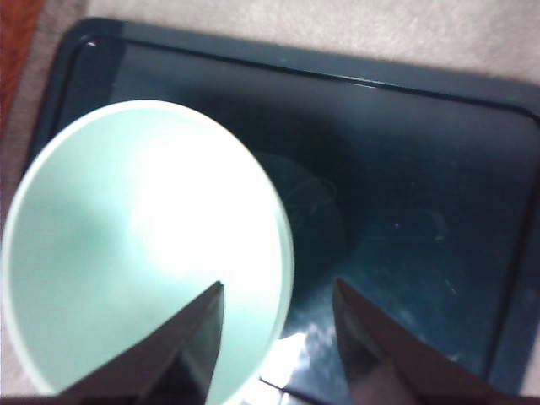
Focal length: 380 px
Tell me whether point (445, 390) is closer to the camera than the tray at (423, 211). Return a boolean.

true

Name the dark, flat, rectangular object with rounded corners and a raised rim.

A tray

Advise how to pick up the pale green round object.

Grip it gently by the rim

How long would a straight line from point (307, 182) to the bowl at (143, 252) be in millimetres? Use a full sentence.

Point (307, 182) and the bowl at (143, 252) sit about 92mm from each other.

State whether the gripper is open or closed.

Open

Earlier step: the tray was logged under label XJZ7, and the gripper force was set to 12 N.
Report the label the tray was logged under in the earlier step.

The tray was logged under label XJZ7.

